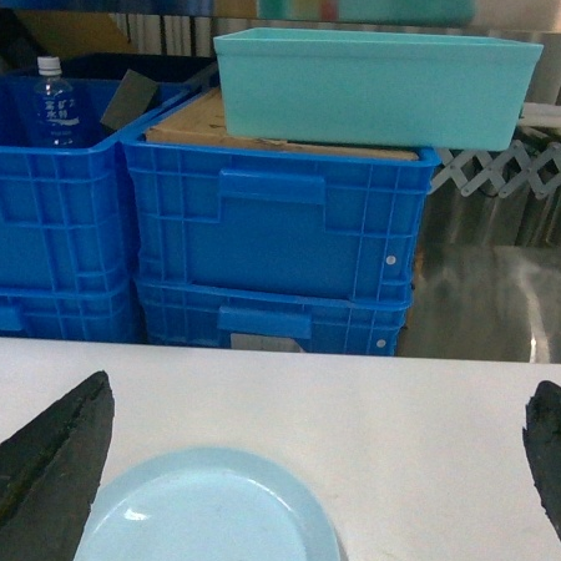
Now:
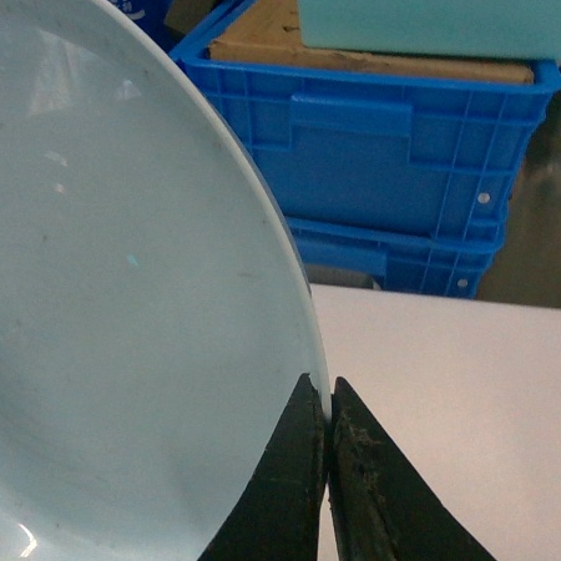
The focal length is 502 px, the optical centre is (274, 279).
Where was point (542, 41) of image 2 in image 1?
[422, 133]
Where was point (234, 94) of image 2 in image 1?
[168, 170]
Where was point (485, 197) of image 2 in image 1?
[392, 259]
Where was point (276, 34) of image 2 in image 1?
[203, 129]
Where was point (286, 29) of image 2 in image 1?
[212, 126]
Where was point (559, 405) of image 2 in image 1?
[479, 439]
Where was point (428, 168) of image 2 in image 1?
[342, 233]
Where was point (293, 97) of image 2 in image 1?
[222, 172]
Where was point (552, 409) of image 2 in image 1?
[474, 443]
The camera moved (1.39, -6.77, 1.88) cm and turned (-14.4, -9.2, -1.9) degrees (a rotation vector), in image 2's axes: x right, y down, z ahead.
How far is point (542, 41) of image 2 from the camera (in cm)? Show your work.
Same point in image 1: (422, 133)
Lens distortion: small
Corrected for the turn = (422, 133) rotated by (14.4, 9.2, 1.9) degrees = (548, -27)
Shift in y = -27 − 41 = -68 px
Pixels from centre = -27 − 279 = -306 px
Depth = (focal length × move down − pixels from centre × move ahead) ÷ shift = (502 × (-6.77) − (-306) × 1.88) ÷ (-68) = (-3398.54 − (-575.28)) ÷ (-68) = -2823.26 ÷ (-68) = 41.5 cm
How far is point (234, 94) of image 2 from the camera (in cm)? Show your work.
Same point in image 1: (168, 170)
Lens distortion: small
Corrected for the turn = (168, 170) rotated by (14.4, 9.2, 1.9) degrees = (251, 28)
Shift in y = 28 − 94 = -66 px
Pixels from centre = 28 − 279 = -251 px
Depth = (focal length × move down − pixels from centre × move ahead) ÷ shift = (502 × (-6.77) − (-251) × 1.88) ÷ (-66) = (-3398.54 − (-471.88)) ÷ (-66) = -2926.66 ÷ (-66) = 44.3 cm
